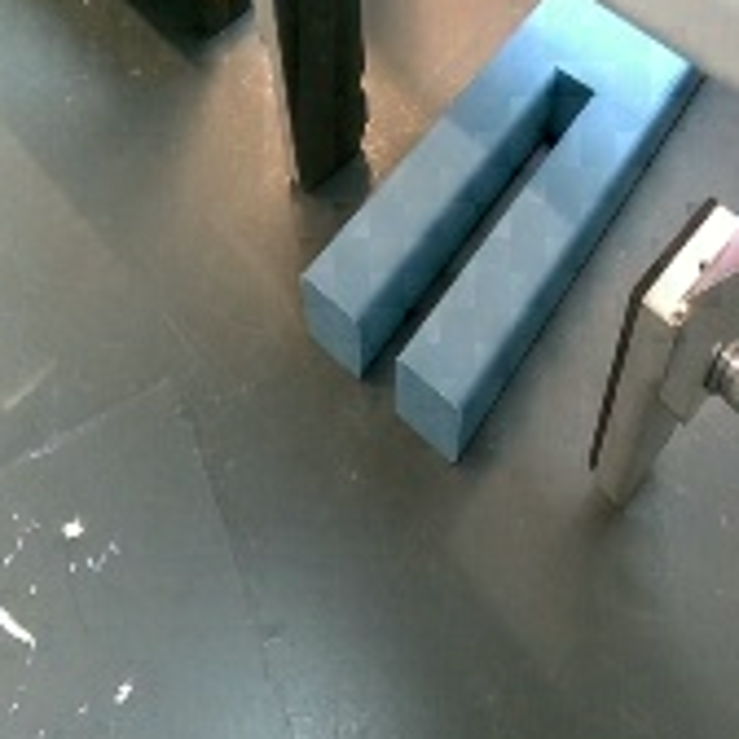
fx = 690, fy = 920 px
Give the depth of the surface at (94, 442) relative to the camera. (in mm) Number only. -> 143
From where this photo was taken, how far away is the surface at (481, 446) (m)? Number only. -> 0.139
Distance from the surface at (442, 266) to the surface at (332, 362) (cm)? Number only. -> 3.0
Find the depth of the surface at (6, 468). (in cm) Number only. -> 14.1
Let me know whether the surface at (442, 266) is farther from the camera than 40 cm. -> No
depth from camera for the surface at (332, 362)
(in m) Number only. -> 0.149
